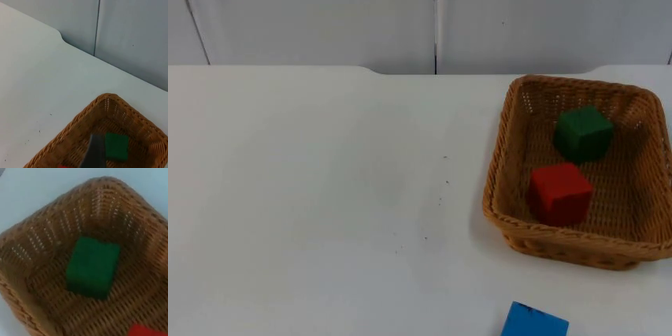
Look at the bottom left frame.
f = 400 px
Prompt: Please tell me the depth of the basket seen at (x=21, y=297) as seen from the camera. Roughly is fine.
Response: about 17 inches

Prompt: How far is the green cube seen at (x=93, y=266) away from the basket seen at (x=21, y=297)? Roughly is fine.
Response: about 3 inches

Prompt: The green cube seen at (x=93, y=266) width? Roughly is fine.
Response: about 2 inches

Prompt: What's the distance to the green cube seen at (x=93, y=266) from the camera position? Roughly is fine.
Response: about 17 inches

